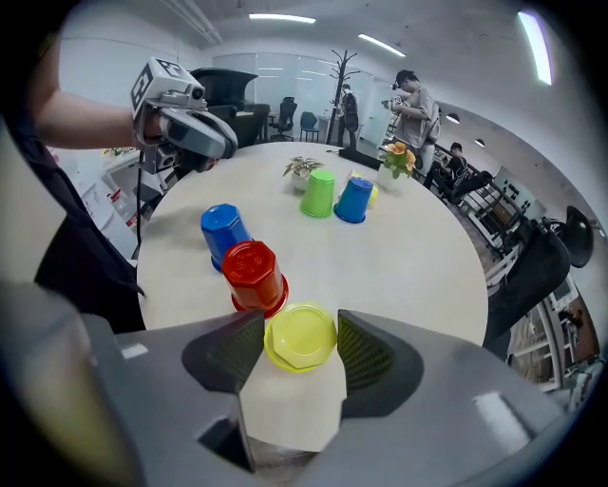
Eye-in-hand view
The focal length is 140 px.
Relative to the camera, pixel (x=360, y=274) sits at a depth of 21 centimeters.
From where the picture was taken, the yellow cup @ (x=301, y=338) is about 10 centimeters away.
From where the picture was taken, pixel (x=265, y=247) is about 13 centimeters away.
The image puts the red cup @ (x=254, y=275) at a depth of 11 centimeters.
